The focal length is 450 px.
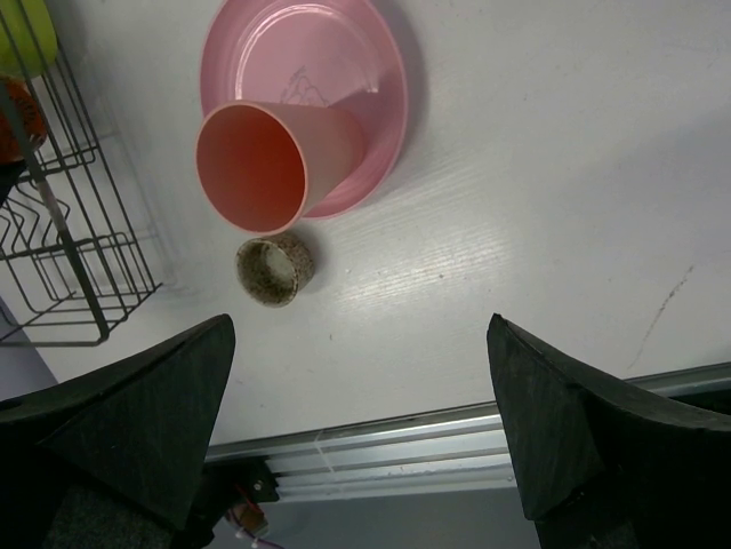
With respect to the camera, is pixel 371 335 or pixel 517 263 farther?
pixel 371 335

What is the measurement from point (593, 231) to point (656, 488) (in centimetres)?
32.4

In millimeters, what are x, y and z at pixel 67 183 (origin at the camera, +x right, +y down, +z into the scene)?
(-377, -109, 548)

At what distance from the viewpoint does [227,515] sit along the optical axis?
2.212ft

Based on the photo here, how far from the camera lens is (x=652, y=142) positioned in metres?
0.312

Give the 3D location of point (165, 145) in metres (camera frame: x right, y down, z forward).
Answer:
(-0.222, -0.134, 0.475)

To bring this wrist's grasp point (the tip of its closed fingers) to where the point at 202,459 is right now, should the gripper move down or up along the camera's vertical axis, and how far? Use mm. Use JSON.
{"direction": "down", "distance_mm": 34}

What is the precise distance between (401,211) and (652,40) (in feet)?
0.711

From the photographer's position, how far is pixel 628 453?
6.6 centimetres

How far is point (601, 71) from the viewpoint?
1.013ft

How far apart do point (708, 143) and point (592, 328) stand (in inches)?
6.33

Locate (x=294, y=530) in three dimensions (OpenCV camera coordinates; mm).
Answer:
(-114, 370, 639)

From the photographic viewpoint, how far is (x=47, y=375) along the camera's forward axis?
0.755m

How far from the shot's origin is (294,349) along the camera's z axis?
0.512 m

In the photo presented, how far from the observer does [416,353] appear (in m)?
0.453

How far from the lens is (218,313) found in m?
0.537

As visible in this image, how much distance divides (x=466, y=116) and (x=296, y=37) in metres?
0.158

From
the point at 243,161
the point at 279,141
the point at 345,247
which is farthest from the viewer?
the point at 345,247

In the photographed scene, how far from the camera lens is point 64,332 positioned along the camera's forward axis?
0.681 m

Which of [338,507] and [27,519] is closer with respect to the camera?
[27,519]

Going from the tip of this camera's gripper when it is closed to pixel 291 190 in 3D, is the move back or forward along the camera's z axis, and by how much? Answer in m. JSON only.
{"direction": "forward", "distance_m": 0.218}

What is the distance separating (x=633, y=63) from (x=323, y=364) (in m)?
0.393

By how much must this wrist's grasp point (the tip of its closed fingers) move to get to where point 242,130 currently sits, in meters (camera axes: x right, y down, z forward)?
(-0.089, -0.120, 0.174)

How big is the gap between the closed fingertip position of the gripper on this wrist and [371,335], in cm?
31.9

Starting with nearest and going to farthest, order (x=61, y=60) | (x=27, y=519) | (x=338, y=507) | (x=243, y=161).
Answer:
(x=27, y=519), (x=243, y=161), (x=61, y=60), (x=338, y=507)

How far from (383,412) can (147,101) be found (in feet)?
1.360

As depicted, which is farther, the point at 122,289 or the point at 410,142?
the point at 122,289
